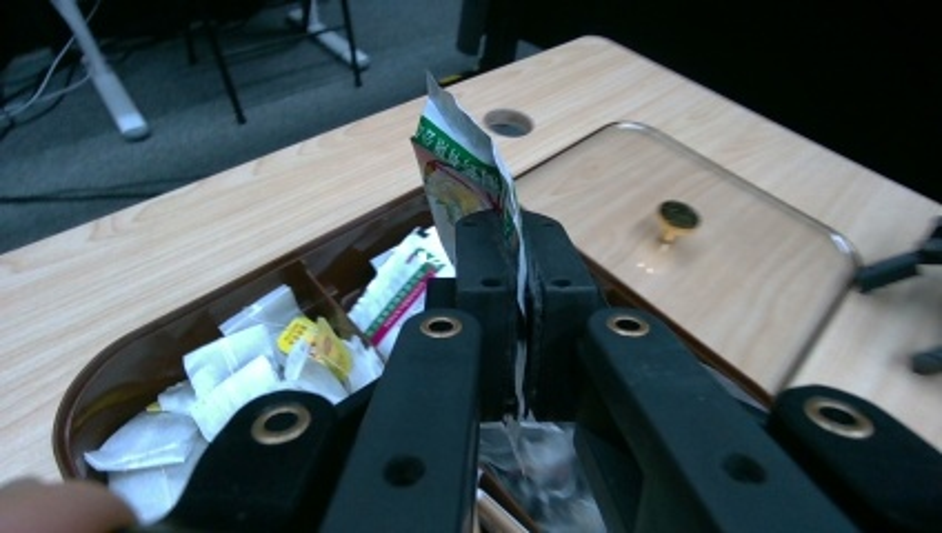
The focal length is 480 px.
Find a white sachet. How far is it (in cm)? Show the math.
Location: (152, 443)
Opposite edges: (104, 445), (196, 434)
Size in the image = sqrt((196 - 104)^2 + (445 - 434)^2) = 93 px
Real size ≈ 3.9 cm
Distance from the camera = focal length * real size / size in the image = 480 * 3.9 / 93 = 20.1 cm
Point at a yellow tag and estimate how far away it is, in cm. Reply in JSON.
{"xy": [303, 327], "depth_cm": 27.0}
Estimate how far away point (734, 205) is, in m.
0.425
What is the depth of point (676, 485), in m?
0.052
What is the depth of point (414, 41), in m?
1.977
